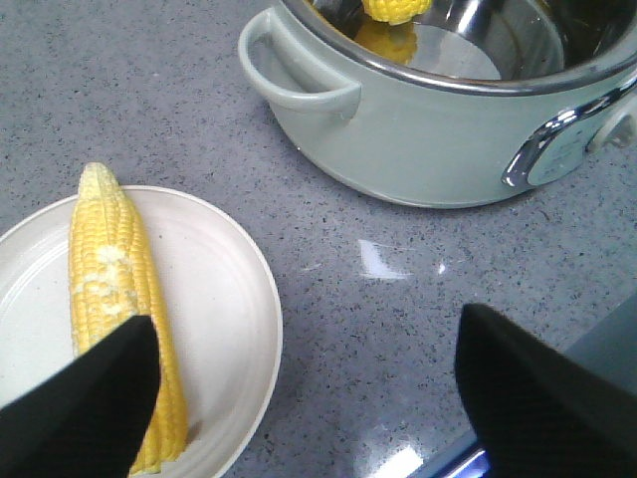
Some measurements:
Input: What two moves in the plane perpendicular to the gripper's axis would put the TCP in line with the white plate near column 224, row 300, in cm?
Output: Move the gripper 5.1 cm to the left and 9.4 cm down.
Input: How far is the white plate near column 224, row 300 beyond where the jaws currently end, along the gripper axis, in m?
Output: Roughly 0.174 m.
